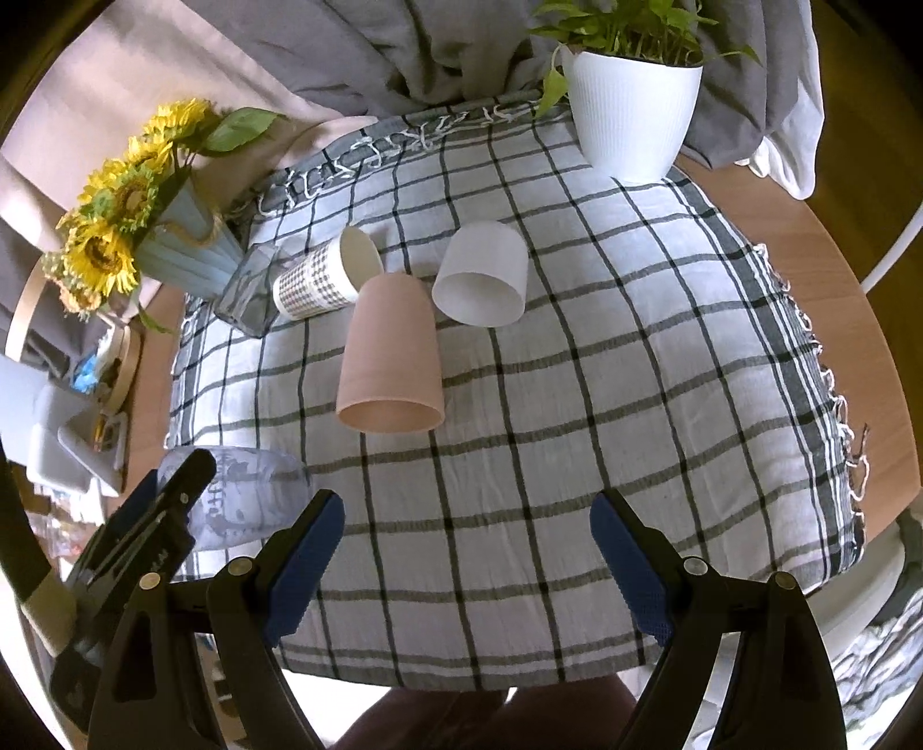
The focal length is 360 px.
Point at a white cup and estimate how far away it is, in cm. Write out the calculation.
Location: (479, 287)
Edges: (439, 270), (526, 277)
Apparent size = √((526 - 439)² + (277 - 270)²) = 87 px
Physical size ≈ 6.1 cm
Distance from the camera = focal length × physical size / apparent size = 360 × 6.1 / 87 = 25.2 cm
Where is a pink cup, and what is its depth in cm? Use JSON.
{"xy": [392, 371], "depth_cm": 21.0}
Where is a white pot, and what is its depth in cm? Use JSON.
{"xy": [636, 131], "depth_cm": 23.4}
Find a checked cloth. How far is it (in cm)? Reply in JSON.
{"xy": [658, 368], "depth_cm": 23.8}
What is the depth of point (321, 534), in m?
0.095
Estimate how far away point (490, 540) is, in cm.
22.8
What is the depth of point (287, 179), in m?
0.392
